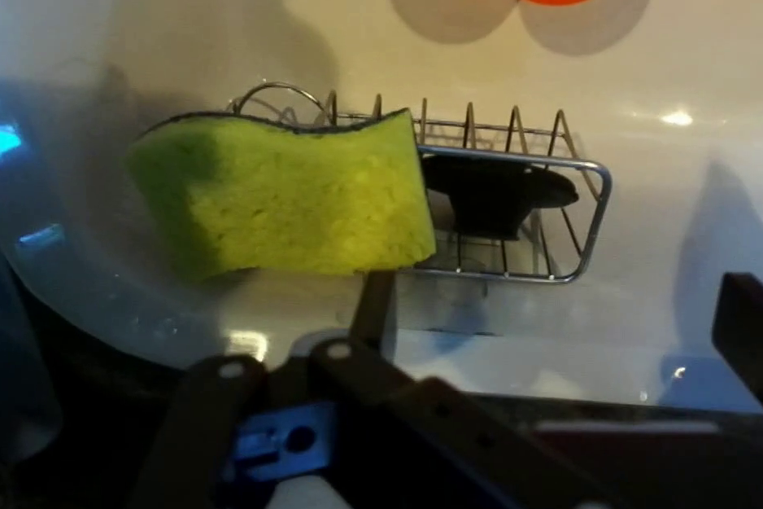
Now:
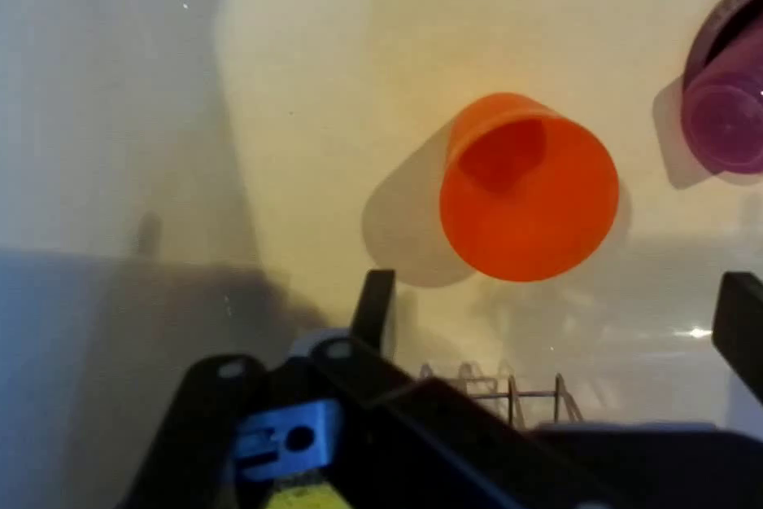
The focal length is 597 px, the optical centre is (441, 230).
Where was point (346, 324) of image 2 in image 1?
[360, 70]
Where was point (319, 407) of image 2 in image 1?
on the gripper
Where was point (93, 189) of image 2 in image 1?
out of view
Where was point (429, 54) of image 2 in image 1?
out of view
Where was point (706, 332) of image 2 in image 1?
[696, 132]
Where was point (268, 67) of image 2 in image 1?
out of view
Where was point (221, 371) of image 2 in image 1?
on the gripper
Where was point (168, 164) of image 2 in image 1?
out of view
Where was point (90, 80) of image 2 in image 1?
out of view
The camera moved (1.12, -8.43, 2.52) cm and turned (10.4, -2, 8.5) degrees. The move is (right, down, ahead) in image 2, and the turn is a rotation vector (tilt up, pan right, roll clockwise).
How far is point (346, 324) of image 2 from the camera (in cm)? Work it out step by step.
Same point in image 1: (360, 70)
Lens distortion: small
Without the rotation = (360, 70) rotated by (-10.4, 2, -8.5) degrees = (369, 194)
Parallax in y = 194 - 324 = -130 px
Pixels from centre = 194 - 230 = -36 px
Depth = (focal length * move down - pixels from centre * move ahead) / parallax = (597 * (-8.43) - (-36) * 2.52) / (-130) = (-5032.71 - (-90.72)) / (-130) = -4941.99 / (-130) = 38.0 cm
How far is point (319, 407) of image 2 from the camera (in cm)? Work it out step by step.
Same point in image 1: it moves with the camera, so can't triangulate
Estimated depth ≈ 11.0 cm
